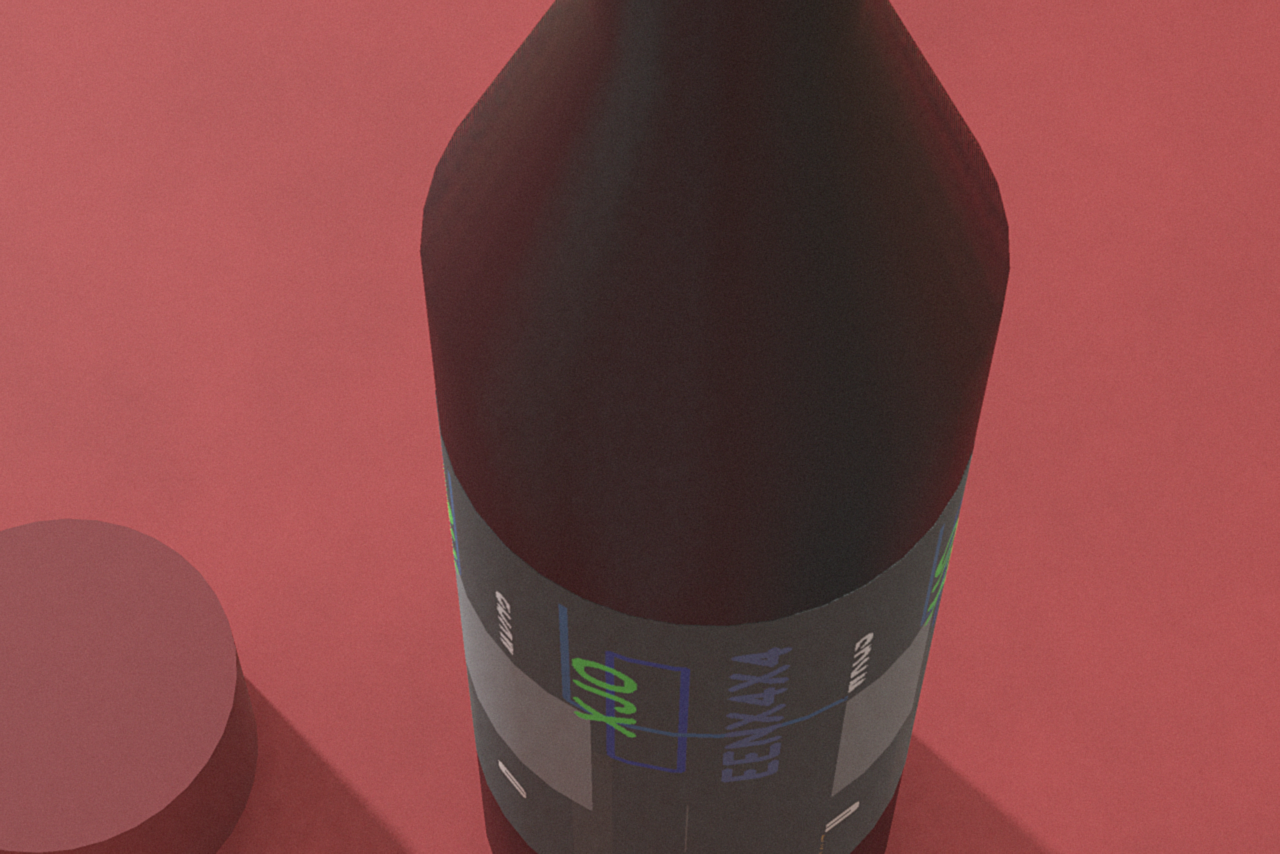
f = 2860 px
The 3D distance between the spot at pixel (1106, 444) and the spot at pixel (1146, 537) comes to 2.2 cm.
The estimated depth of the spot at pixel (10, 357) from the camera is 57.6 cm.
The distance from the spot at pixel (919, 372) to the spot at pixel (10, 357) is 27.8 cm.
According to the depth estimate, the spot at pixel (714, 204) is 32.4 cm from the camera.
